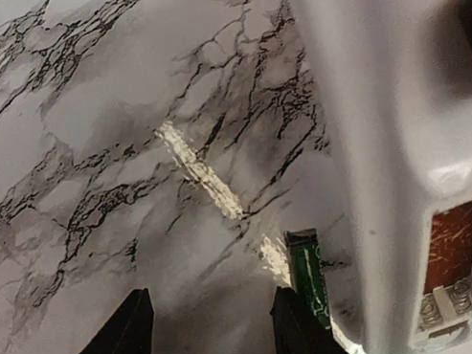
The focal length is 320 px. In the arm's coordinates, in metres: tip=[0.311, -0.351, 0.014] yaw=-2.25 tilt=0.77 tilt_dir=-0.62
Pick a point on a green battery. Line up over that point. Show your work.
Green battery: at (302, 244)
Where the gripper would land: (213, 302)
Gap right in the picture ≈ 0.029 m
Gap up in the picture ≈ 0.018 m
Picture right, in the arm's axes = (cos(yaw), sin(yaw)) = (cos(-2.25), sin(-2.25)) = (-0.628, -0.778)
Picture up, in the arm's axes = (-sin(yaw), cos(yaw)) = (0.778, -0.628)
Move = gap right * picture right + gap up * picture up = 0.029 * (-0.628, -0.778) + 0.018 * (0.778, -0.628) = (-0.004, -0.034) m
New position = tip + move = (0.311, -0.351) + (-0.004, -0.034) = (0.307, -0.385) m
Length of the move = sqrt((-0.004)^2 + (-0.034)^2) = 0.034 m
Already lined up (within 0.02 m)? 0.034 >= 0.02, so no
